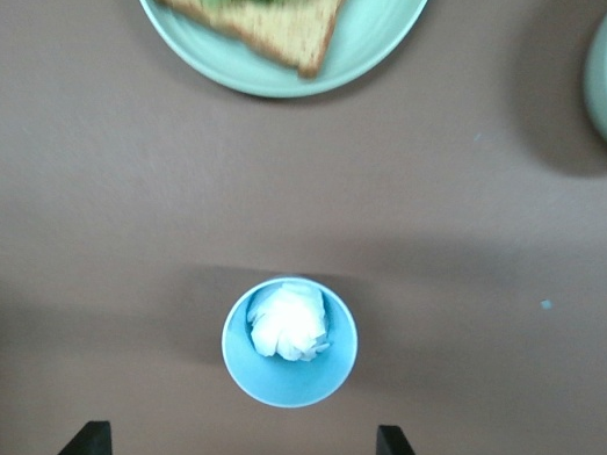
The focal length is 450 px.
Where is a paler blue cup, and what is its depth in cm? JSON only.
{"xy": [281, 383], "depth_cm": 29.0}
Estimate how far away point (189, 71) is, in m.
0.31
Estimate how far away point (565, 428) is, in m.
0.35
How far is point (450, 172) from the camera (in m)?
0.32
